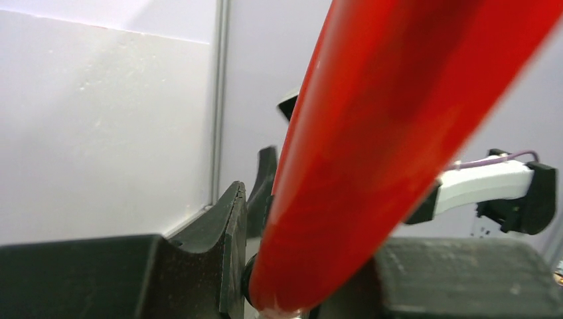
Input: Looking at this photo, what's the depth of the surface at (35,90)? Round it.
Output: About 20 inches.
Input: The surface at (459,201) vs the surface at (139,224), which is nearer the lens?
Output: The surface at (459,201).
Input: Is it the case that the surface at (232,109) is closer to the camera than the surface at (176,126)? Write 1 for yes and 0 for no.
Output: 0
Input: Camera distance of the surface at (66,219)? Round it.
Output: About 24 inches.
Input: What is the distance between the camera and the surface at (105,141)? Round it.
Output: About 26 inches.
